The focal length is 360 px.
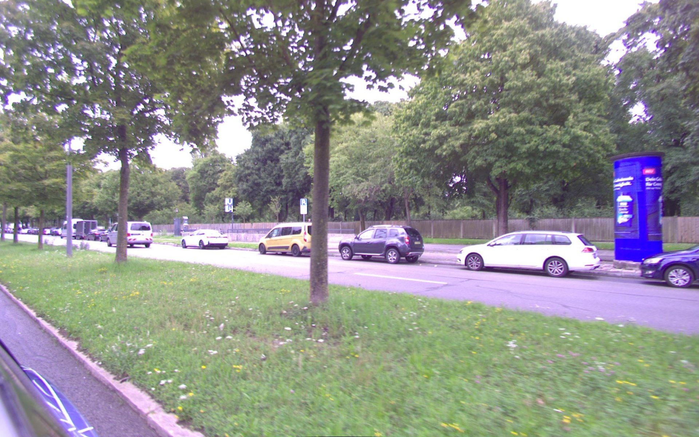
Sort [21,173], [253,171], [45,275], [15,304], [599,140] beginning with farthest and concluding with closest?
[253,171], [599,140], [21,173], [45,275], [15,304]

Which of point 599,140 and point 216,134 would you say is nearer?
point 216,134

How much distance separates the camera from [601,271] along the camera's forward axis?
10.9 meters

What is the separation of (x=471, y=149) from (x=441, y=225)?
743 inches

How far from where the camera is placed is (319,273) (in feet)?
38.6

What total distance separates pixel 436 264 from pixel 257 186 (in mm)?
45678

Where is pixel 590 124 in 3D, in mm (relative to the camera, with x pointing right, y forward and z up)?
(11480, 16939, 4215)

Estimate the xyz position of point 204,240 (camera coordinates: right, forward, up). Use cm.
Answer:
(-1020, 2662, -166)

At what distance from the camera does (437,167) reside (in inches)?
856

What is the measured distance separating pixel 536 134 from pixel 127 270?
16847 millimetres

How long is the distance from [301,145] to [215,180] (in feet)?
103

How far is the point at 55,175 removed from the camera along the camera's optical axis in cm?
1776

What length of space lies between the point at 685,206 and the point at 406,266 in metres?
25.2

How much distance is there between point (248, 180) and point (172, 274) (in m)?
49.7

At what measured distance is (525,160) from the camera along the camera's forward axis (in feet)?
55.3

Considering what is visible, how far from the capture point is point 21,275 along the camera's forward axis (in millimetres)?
9421

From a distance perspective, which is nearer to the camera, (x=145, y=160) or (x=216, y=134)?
(x=216, y=134)

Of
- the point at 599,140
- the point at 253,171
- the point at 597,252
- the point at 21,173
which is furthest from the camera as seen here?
the point at 253,171

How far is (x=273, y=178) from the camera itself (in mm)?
57921

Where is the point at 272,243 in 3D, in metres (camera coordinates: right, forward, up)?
(-4.12, 20.81, -1.46)

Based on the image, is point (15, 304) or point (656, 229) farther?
point (656, 229)

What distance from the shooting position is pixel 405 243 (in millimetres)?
15493

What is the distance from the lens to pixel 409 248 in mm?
15586
